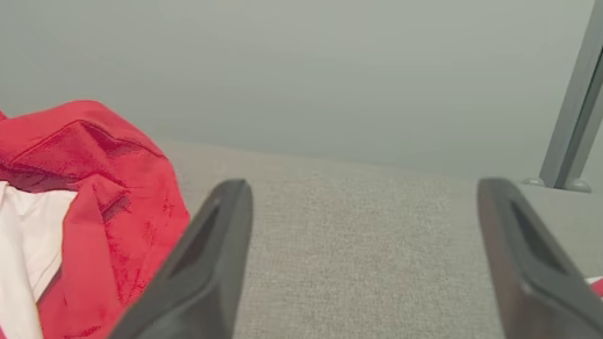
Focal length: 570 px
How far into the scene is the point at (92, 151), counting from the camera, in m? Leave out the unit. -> 0.365
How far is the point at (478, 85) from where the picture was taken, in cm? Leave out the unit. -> 72.5
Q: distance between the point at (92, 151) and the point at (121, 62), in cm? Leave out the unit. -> 41.1
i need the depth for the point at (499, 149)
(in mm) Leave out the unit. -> 768
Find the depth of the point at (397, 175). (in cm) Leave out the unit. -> 46.7
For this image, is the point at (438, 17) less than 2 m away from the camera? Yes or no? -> Yes
